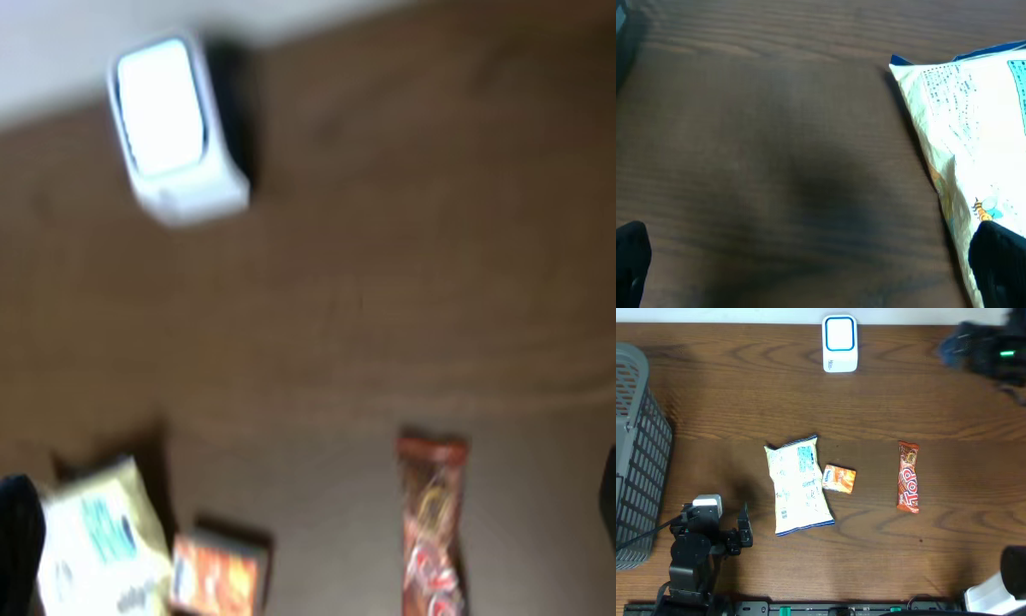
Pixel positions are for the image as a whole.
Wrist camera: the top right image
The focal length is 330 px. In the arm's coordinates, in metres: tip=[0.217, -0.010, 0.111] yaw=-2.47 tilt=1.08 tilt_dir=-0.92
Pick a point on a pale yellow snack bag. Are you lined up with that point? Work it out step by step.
Pale yellow snack bag: pixel (996, 135)
Going straight down, the gripper lands at: (793, 300)
Error right in the picture ~ 0.133 m
Error up in the picture ~ 0.096 m
Picture right, in the arm's axes = (cos(yaw), sin(yaw)) = (cos(-2.47), sin(-2.47)) = (-0.783, -0.622)
Picture up, in the arm's axes = (-sin(yaw), cos(yaw)) = (0.622, -0.783)
Move = error right * picture right + error up * picture up = 0.133 * (-0.783, -0.622) + 0.096 * (0.622, -0.783) = (-0.044, -0.158) m
Target = tip + move = (0.217, -0.010) + (-0.044, -0.158) = (0.173, -0.168) m
Distance to move = sqrt((-0.044)**2 + (-0.158)**2) = 0.164 m
Lined up (within 0.02 m)? 0.164 >= 0.02, so no
